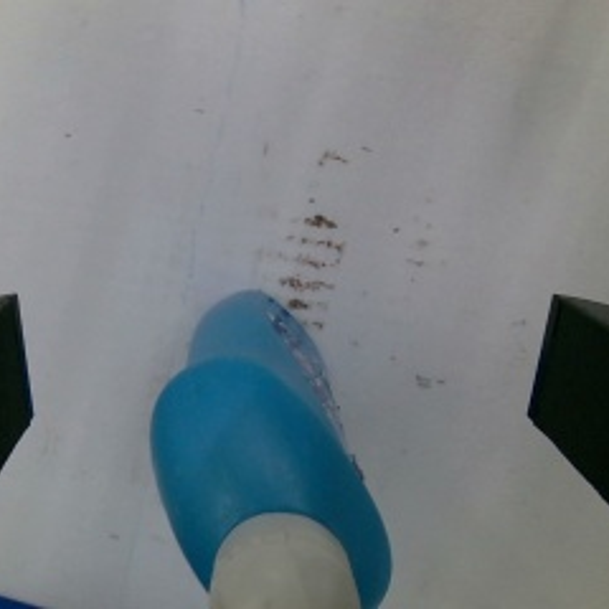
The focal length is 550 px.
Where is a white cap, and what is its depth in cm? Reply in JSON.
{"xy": [280, 569], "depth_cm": 11.3}
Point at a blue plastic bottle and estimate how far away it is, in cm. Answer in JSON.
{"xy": [252, 460], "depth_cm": 13.8}
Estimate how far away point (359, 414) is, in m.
0.303
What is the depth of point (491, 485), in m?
0.305
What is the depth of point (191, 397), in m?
0.151
